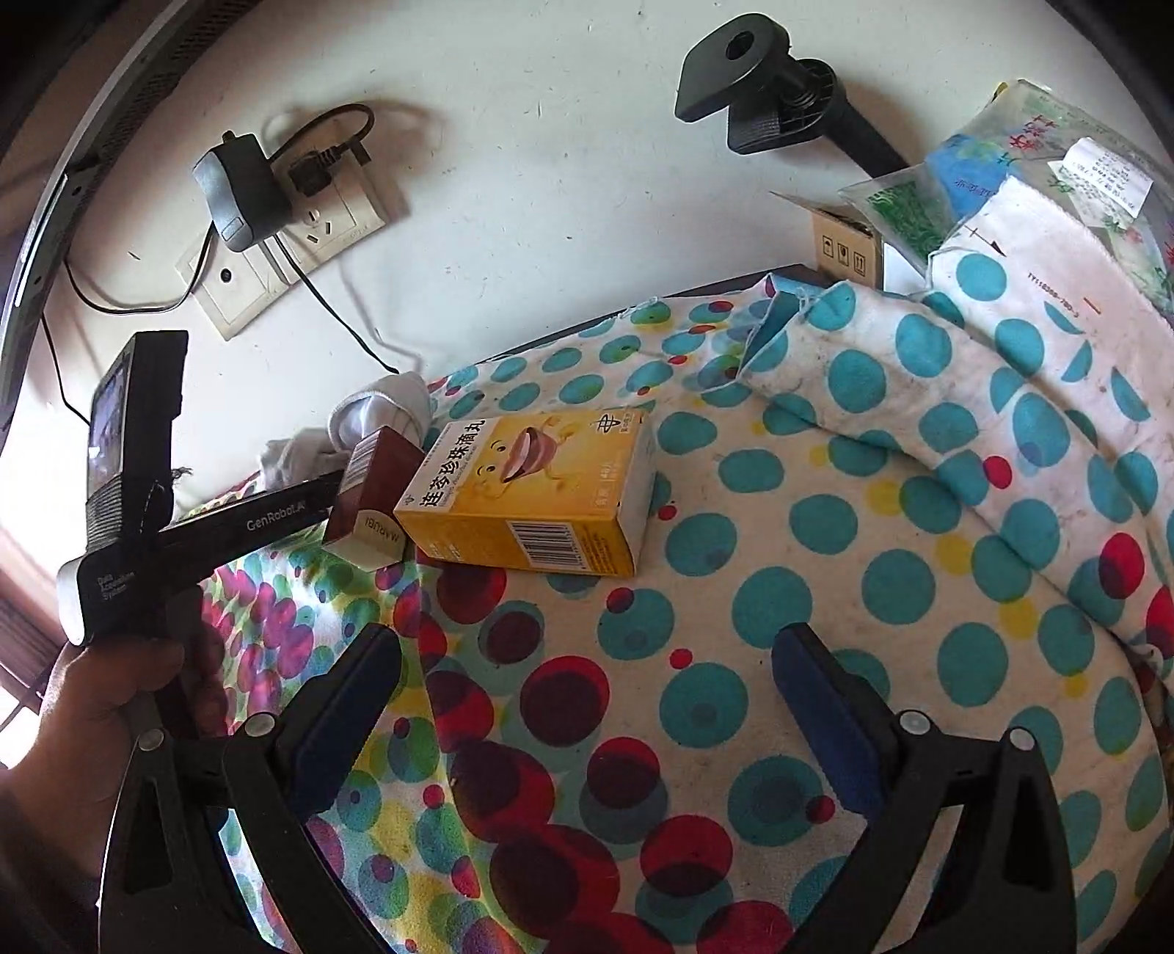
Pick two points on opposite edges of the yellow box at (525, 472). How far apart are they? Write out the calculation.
Real size ~ 5.7 cm
Edges: (519, 568), (529, 413)
Apparent size = sqrt((529 - 519)**2 + (568 - 413)**2) = 155 px
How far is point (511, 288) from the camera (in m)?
0.272
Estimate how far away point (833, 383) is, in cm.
15.0
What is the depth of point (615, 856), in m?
0.091
